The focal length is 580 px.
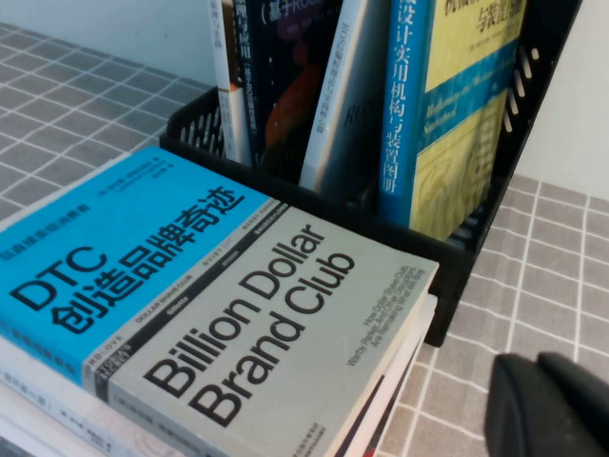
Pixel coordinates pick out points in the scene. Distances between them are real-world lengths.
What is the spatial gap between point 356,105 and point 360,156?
0.085 m

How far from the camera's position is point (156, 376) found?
0.932 feet

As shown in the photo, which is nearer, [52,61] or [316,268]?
[316,268]

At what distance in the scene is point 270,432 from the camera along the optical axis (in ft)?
0.875

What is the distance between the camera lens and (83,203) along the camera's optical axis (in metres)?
0.379

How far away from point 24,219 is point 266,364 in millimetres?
184

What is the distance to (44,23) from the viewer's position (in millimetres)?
757

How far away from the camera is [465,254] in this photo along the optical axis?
373mm

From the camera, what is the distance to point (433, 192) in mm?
451

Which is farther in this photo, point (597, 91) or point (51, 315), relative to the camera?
point (597, 91)

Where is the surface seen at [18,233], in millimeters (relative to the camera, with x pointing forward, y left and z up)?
(351, 171, 5)

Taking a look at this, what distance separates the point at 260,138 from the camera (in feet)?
1.632

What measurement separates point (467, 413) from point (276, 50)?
0.312m

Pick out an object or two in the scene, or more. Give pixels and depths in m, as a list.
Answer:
- table [533, 258]: 0.528 m

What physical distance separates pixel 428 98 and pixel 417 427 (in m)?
0.216

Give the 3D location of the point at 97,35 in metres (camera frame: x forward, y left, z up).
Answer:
(0.740, 0.261, 0.262)

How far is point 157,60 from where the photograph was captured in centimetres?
72.9

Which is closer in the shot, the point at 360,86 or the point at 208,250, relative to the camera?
the point at 208,250
